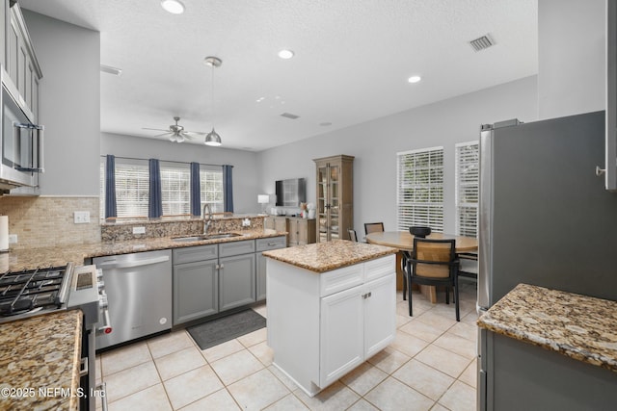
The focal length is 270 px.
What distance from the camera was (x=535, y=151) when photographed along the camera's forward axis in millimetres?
1209

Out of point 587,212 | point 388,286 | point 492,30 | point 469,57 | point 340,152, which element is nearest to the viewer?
point 587,212

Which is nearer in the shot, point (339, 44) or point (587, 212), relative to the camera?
point (587, 212)

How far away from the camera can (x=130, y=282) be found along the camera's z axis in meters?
2.38

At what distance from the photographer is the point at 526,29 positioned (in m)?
2.54

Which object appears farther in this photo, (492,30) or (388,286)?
(492,30)

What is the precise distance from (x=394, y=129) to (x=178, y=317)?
4.52m

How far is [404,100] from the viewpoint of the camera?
434 cm

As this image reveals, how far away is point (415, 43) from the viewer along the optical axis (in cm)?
274

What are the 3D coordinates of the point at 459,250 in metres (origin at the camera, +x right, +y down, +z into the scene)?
(1.68, 0.50, 2.96)

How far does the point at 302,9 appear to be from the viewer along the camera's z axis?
2.24m

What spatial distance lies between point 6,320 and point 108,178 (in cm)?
658

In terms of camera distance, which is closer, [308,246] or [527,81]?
[308,246]

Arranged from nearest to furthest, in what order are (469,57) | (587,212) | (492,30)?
(587,212), (492,30), (469,57)

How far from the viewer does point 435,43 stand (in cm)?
275

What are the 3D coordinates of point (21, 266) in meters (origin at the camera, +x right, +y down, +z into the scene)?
(-1.74, 0.37, 1.62)

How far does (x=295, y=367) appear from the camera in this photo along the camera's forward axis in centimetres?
191

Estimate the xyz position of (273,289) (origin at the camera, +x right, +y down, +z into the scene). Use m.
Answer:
(-0.27, 0.65, 2.08)

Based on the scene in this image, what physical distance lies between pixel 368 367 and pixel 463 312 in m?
1.64

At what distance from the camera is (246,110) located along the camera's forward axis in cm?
478

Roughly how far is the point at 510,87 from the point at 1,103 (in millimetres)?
4883

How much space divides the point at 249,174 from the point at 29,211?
6.62 metres

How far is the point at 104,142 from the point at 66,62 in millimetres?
4794
